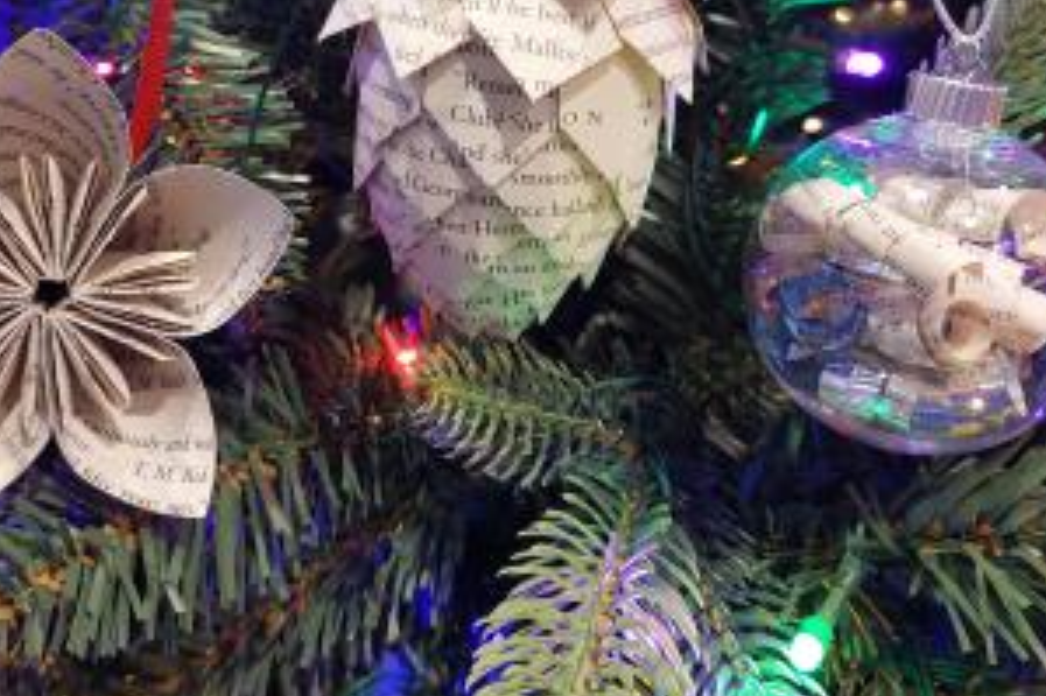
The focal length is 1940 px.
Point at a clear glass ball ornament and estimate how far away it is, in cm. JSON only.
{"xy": [925, 278], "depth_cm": 39.7}
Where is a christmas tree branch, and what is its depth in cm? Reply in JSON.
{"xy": [519, 414], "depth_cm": 43.2}
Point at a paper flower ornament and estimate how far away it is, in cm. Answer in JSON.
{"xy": [36, 299], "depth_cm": 43.3}
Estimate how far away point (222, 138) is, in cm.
45.1
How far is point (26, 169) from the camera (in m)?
0.42
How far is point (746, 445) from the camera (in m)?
0.46
